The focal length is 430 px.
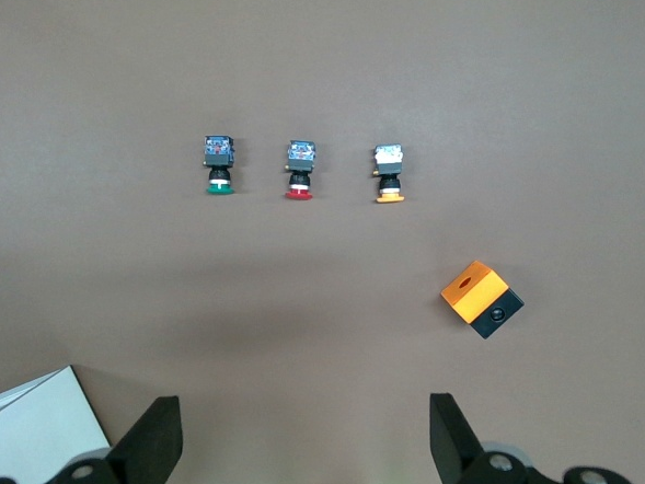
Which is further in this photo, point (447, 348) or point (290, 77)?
point (447, 348)

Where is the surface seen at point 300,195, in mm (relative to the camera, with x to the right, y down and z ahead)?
(-30, -65, 595)

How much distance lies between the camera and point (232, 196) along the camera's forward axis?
24.60 inches

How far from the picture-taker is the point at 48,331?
671 millimetres

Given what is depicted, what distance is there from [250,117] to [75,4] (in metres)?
0.286

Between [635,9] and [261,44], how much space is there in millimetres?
507

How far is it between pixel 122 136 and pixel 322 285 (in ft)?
1.195

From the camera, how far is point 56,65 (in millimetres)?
612

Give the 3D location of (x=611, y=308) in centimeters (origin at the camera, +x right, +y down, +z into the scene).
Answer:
(43.3, 9.9, 61.7)

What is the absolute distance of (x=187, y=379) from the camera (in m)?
0.671

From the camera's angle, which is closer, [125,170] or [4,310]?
[125,170]

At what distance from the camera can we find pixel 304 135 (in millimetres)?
607

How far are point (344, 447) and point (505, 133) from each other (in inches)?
21.28

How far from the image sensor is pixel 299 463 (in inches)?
26.94

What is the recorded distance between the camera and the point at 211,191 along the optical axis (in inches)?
23.67

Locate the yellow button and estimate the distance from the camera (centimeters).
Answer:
[388, 175], 58.8 centimeters

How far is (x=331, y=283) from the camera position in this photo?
2.086ft
